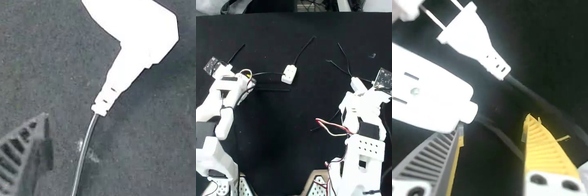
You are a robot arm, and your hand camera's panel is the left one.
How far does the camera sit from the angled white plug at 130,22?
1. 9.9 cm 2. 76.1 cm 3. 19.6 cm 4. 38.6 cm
3.
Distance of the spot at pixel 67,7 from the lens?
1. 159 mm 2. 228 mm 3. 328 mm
2.
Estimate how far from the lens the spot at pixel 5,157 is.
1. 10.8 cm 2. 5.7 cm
1.
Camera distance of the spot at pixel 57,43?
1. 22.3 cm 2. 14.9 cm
1.
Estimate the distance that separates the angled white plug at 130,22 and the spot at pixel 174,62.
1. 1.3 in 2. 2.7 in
1.
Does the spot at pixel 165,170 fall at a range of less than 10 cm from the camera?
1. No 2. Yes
1.
